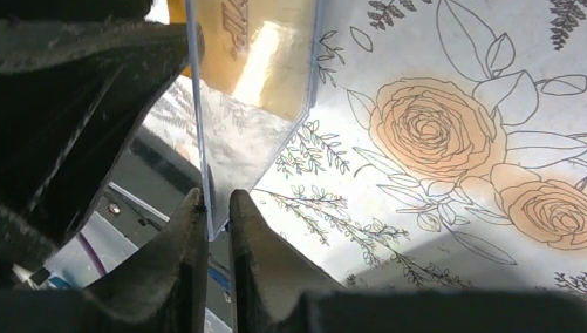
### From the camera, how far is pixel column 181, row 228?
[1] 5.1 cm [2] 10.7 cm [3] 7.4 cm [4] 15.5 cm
2

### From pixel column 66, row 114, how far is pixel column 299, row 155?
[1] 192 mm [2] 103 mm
2

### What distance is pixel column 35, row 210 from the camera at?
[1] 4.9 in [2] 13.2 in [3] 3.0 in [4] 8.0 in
1

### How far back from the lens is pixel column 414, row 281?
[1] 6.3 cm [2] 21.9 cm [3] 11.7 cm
2

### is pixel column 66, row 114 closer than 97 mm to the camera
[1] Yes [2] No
2

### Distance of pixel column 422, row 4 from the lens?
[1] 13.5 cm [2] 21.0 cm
1

